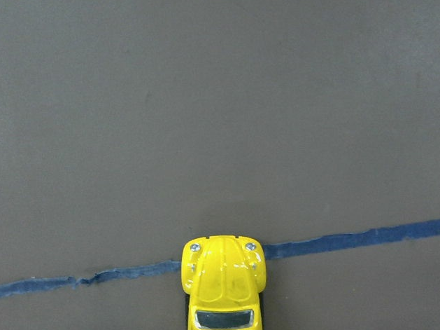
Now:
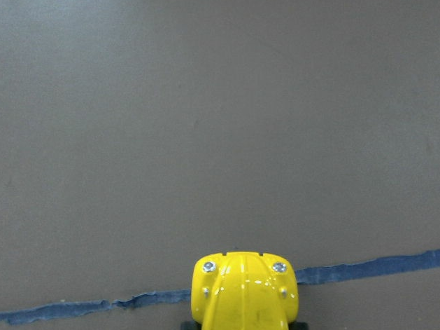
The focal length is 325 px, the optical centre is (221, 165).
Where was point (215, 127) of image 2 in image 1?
[168, 103]
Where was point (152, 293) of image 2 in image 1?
[113, 271]
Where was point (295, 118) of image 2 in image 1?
[254, 90]
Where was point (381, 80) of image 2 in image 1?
[353, 42]
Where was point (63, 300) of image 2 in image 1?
[33, 277]
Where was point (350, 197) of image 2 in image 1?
[304, 177]
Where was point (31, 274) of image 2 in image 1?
[0, 255]
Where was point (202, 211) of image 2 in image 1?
[157, 193]
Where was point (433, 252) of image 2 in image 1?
[376, 230]
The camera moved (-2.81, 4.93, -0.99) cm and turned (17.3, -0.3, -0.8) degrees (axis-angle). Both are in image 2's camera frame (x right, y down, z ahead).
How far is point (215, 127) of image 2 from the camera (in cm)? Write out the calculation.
Same point in image 1: (168, 103)
Lens distortion: small
Corrected for the turn = (168, 103) rotated by (-17.3, 0.3, 0.8) degrees = (171, 201)
Parallax in y = 201 - 127 = 74 px
Pixels from centre = 201 - 165 = 36 px
Depth = (focal length * move down - pixels from centre * move ahead) / parallax = (325 * 4.93 - 36 * (-0.99)) / 74 = (1602.25 - (-35.64)) / 74 = 1637.89 / 74 = 22.1 cm
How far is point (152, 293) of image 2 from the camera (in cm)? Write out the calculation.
Same point in image 1: (113, 271)
Lens distortion: small
Corrected for the turn = (113, 271) rotated by (-17.3, 0.3, 0.8) degrees = (95, 393)
Parallax in y = 393 - 293 = 100 px
Pixels from centre = 393 - 165 = 228 px
Depth = (focal length * move down - pixels from centre * move ahead) / parallax = (325 * 4.93 - 228 * (-0.99)) / 100 = (1602.25 - (-225.72)) / 100 = 1827.97 / 100 = 18.3 cm
